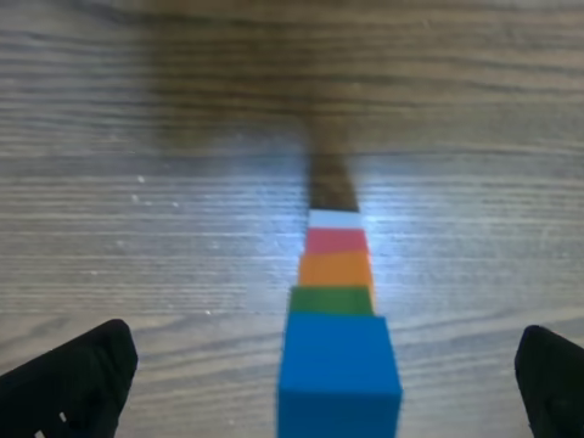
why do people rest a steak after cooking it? resting helps the meat hold on to its juices when you cut it.
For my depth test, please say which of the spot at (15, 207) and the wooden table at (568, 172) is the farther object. spot at (15, 207)
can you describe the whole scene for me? a stack or row of coloured blocks sits on a wood-grain surface, seen from above. dark gripper fingers poke in at the lower left and lower right, and a shadow stretches away toward the top of the picture.
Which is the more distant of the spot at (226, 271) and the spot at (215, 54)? spot at (226, 271)
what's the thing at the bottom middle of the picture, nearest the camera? it's a blue block.
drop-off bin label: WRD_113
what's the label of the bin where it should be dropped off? WRD_113
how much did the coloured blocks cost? can't tell from the photo
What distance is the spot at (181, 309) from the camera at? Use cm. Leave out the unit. 22.8
